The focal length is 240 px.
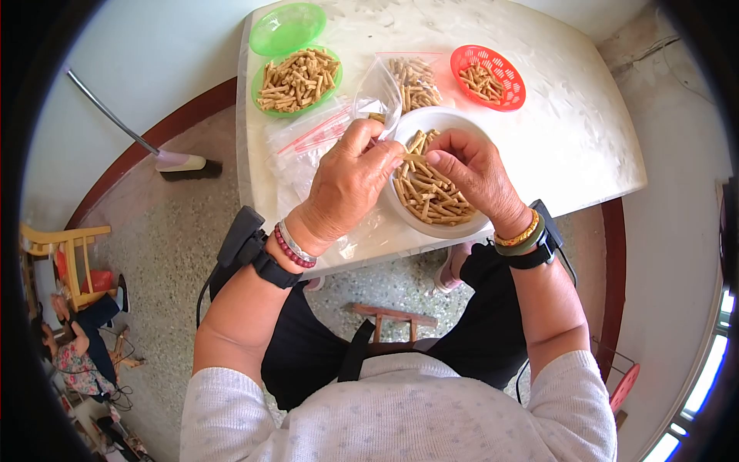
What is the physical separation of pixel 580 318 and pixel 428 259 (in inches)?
24.35

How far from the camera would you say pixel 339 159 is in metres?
0.20

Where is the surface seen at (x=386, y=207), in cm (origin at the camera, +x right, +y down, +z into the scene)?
(1.3, -4.7, 37.2)

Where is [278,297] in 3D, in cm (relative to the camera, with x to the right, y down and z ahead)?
(-12.1, 7.3, 26.2)

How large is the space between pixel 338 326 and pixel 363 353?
1.542 feet

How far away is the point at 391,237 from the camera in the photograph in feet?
1.24

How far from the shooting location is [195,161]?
0.62 meters

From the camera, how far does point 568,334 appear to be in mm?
218

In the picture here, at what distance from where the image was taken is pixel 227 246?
0.23 meters

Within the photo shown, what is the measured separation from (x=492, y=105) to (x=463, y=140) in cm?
21.7

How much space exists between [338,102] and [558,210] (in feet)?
1.60

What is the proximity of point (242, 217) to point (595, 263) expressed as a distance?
5.105ft

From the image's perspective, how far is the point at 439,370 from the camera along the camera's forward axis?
33.8cm

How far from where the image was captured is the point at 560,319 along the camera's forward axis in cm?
22.5

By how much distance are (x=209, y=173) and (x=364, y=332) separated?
0.83 metres

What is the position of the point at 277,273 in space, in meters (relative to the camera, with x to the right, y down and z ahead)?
(-0.110, 0.040, 0.238)

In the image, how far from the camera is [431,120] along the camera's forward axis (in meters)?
0.34

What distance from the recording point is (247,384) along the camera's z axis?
0.19 meters

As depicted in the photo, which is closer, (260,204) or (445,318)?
(260,204)
